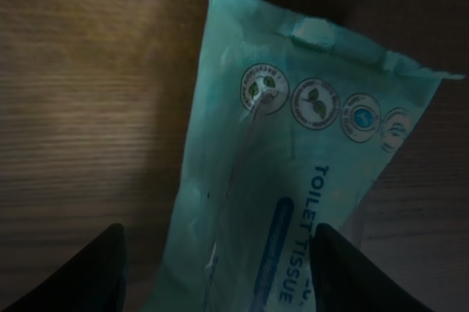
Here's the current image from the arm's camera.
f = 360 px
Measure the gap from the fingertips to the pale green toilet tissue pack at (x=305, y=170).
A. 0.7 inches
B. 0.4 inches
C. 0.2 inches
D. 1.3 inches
D.
